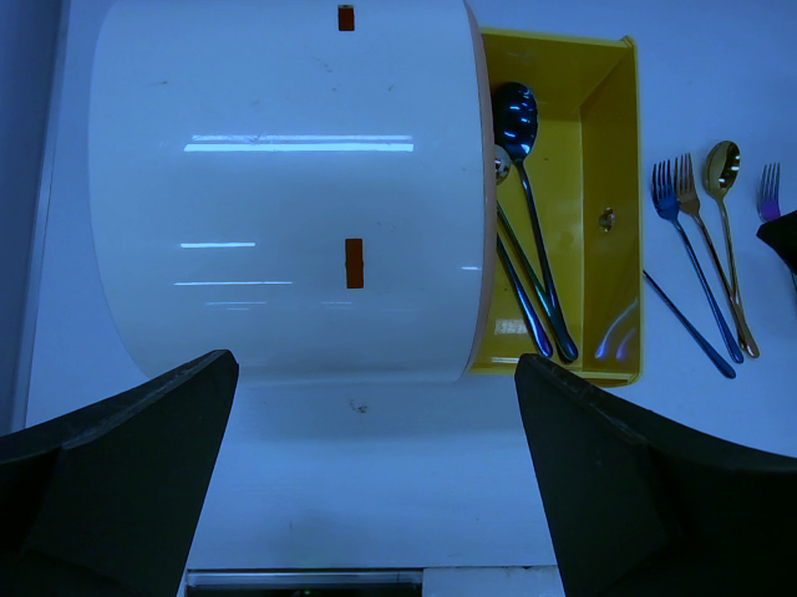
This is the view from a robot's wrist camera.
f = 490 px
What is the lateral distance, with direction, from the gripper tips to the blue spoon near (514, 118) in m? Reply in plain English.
Maybe 0.091m right.
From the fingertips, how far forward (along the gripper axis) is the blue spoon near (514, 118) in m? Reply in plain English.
Looks like 0.244m.
